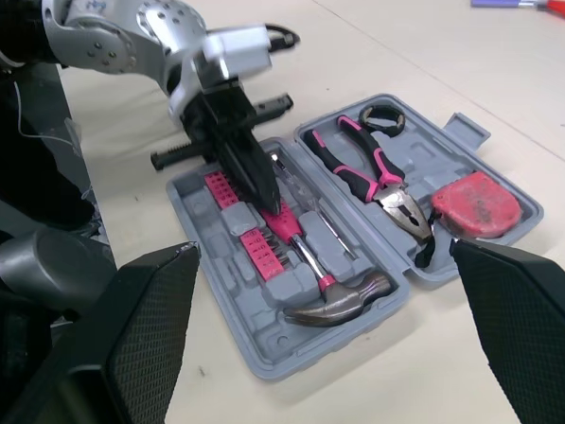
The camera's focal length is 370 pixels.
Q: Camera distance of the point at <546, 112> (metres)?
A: 0.383
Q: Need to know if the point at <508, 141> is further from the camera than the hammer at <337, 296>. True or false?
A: True
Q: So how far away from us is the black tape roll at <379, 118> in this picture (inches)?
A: 14.8
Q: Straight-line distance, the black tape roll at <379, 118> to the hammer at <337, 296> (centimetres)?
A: 20.6
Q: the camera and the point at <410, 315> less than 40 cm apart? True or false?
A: True
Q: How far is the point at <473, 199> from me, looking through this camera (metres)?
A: 0.287
